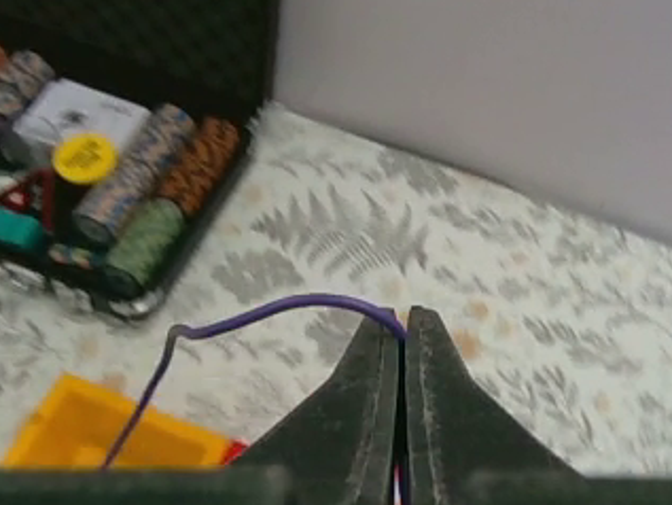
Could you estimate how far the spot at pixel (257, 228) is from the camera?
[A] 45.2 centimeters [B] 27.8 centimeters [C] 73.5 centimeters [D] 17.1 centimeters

[C] 73.5 centimeters

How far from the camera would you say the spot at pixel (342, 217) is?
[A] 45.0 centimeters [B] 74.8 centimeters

[B] 74.8 centimeters

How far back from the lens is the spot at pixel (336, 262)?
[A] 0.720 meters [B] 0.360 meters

[A] 0.720 meters

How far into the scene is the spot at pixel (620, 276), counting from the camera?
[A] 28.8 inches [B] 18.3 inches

[A] 28.8 inches

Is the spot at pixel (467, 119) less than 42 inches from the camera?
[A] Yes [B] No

[A] Yes

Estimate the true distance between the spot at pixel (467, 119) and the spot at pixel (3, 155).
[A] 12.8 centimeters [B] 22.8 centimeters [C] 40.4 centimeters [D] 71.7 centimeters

[C] 40.4 centimeters

